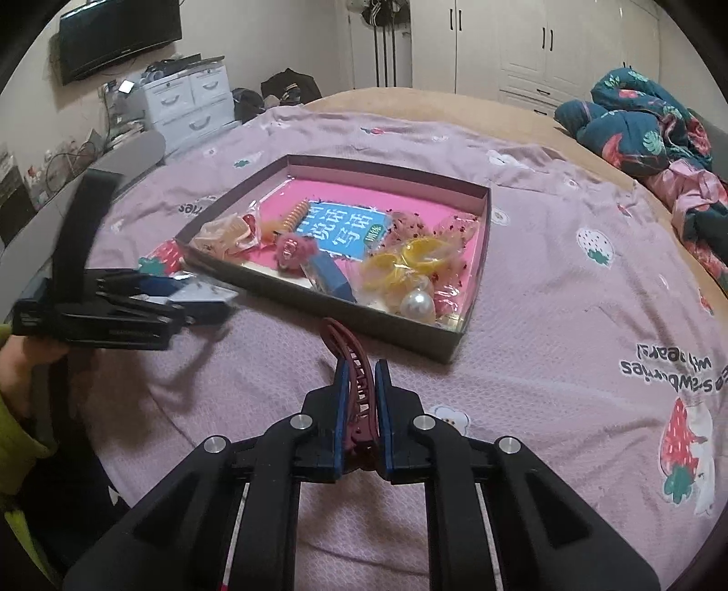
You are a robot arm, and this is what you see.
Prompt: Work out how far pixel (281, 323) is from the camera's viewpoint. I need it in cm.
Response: Approx. 21.8 cm

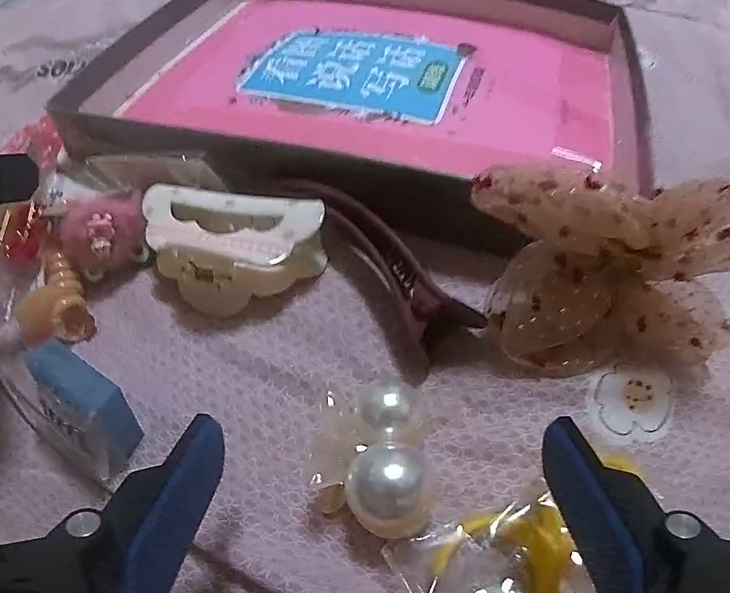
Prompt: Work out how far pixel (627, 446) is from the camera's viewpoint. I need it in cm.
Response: Approx. 14.3 cm

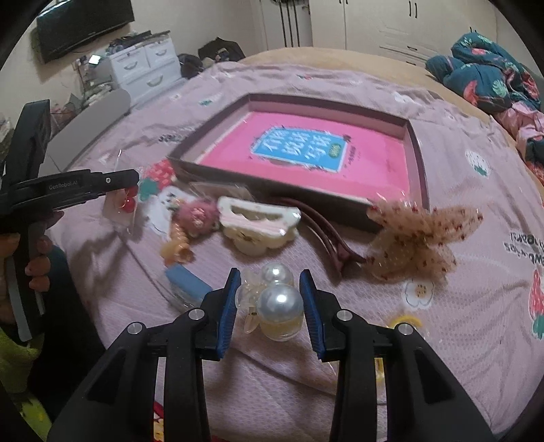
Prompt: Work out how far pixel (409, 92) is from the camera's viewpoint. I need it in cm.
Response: Approx. 38.7 cm

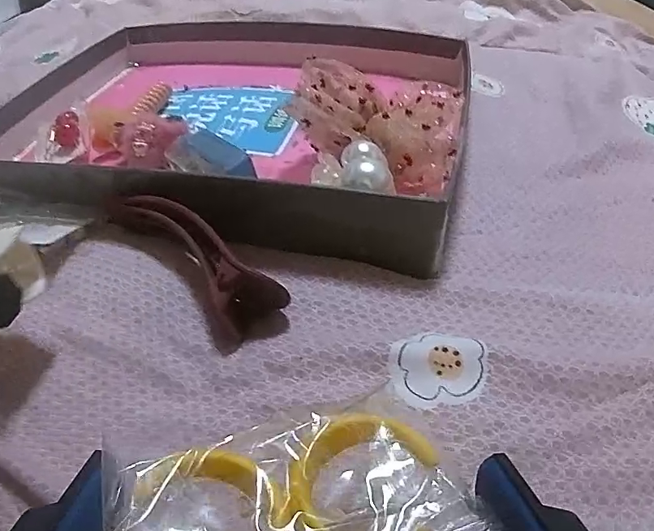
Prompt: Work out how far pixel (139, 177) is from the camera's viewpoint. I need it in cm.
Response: Approx. 21.1 cm

